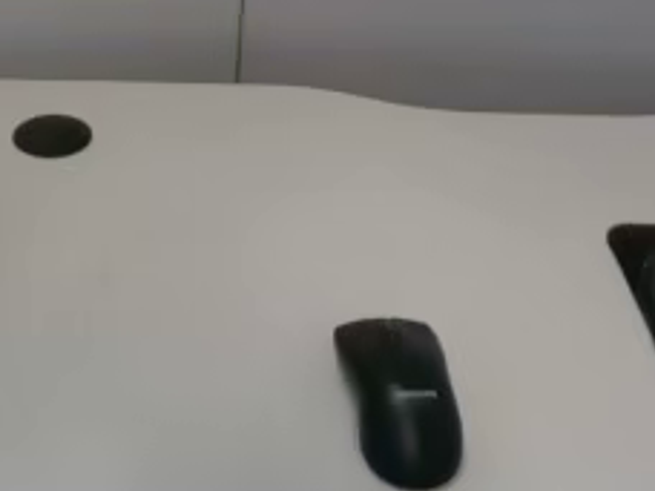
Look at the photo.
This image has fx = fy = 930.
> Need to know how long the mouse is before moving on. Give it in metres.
Around 0.100 m.
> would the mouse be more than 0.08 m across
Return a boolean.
False
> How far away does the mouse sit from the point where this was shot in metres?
Around 0.508 m.
